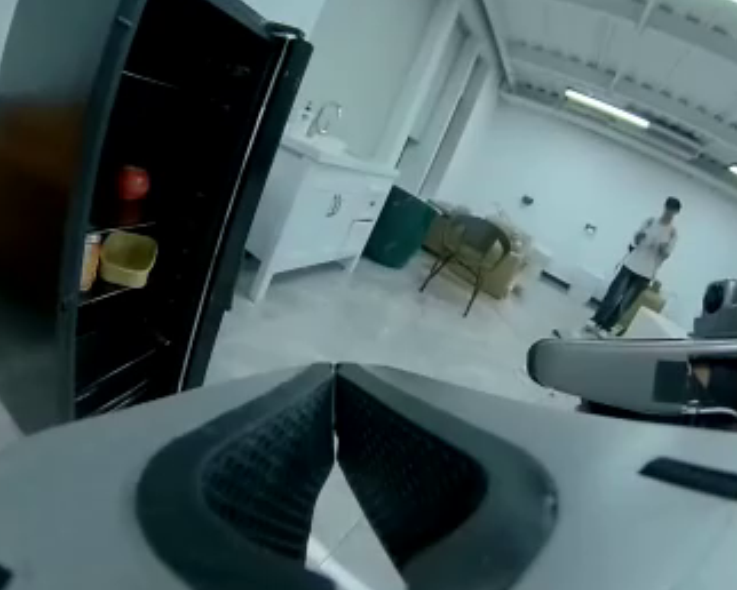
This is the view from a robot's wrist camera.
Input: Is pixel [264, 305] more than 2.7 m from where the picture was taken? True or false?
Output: False
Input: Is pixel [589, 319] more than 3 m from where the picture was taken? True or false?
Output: True
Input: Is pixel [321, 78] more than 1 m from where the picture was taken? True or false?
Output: True
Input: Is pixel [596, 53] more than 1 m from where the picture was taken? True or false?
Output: True
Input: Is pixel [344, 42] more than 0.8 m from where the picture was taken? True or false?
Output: True
